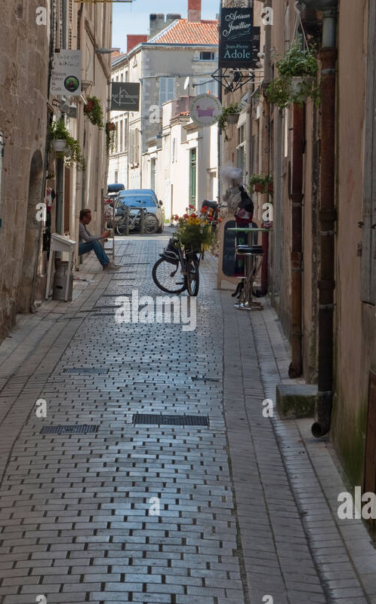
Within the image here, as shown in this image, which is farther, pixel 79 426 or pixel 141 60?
pixel 141 60

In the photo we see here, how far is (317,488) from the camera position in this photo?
26.5ft

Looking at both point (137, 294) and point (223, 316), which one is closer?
point (223, 316)

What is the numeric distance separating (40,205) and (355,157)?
9675mm

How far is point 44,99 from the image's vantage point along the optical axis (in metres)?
18.4

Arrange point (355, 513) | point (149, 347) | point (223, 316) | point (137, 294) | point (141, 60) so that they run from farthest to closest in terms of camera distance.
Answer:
point (141, 60) → point (137, 294) → point (223, 316) → point (149, 347) → point (355, 513)

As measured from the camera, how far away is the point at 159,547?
642 centimetres

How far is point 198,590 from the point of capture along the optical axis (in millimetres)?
5840

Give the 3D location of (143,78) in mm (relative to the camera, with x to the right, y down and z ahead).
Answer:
(-2487, -12541, 72063)

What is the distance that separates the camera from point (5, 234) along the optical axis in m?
14.8

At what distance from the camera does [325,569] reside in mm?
6445

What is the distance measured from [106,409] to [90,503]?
291 cm

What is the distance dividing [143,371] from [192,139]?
139 ft

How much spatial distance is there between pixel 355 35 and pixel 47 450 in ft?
11.5

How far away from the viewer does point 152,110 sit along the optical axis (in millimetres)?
72265

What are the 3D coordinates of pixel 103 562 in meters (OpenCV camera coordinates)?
(-0.41, 1.27, 6.17)

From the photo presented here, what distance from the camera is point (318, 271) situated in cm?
1058

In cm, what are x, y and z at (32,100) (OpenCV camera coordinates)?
(-204, -264, 1677)

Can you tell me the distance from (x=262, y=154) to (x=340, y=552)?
15188mm

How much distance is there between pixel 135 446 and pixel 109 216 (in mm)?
29623

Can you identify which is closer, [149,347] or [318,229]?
[318,229]

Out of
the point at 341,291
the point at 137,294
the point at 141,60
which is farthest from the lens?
the point at 141,60

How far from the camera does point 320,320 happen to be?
31.4 feet
